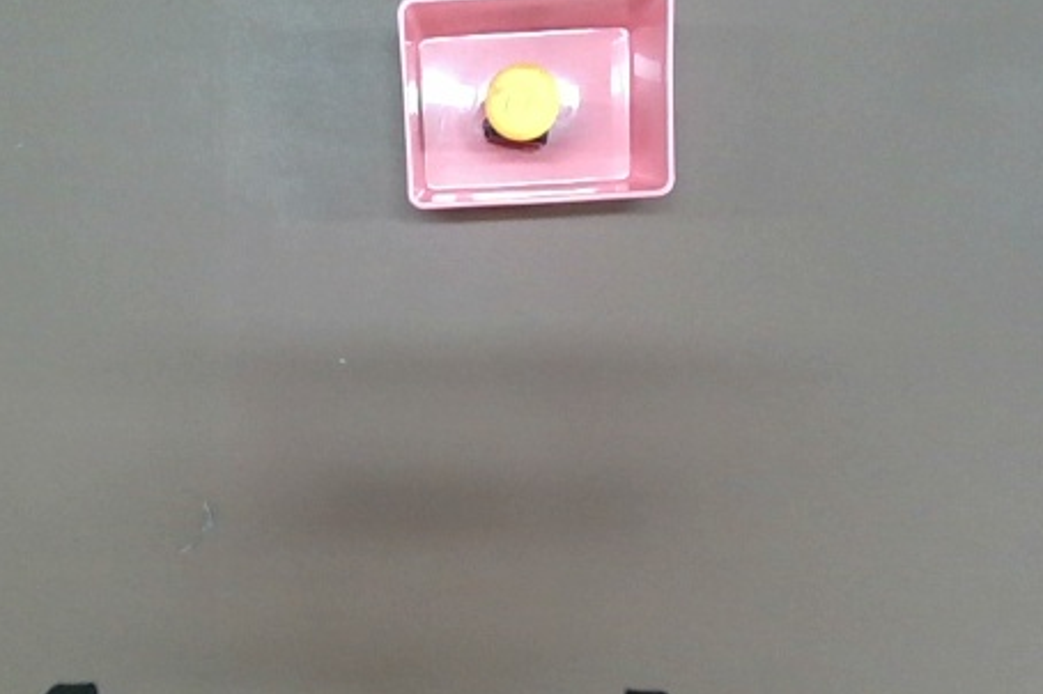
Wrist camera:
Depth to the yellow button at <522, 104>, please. Approximately 45.8 centimeters
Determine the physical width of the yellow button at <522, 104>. Approximately 3.8 centimeters
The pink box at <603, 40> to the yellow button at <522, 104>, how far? Approximately 10.7 centimeters
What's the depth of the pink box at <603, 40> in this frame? Approximately 52.7 centimeters
